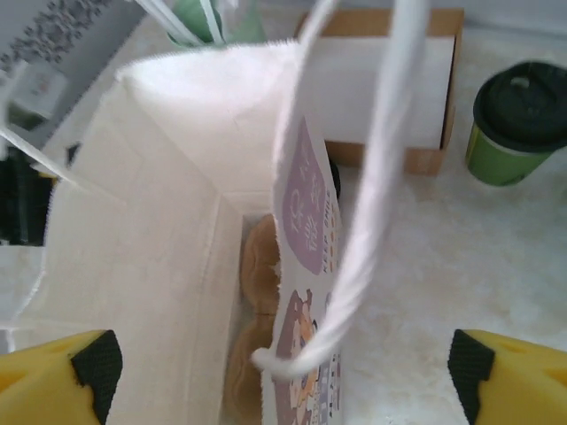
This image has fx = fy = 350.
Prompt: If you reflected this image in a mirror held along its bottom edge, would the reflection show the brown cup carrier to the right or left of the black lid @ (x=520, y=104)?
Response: left

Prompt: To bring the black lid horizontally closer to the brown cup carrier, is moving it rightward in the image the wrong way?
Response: yes

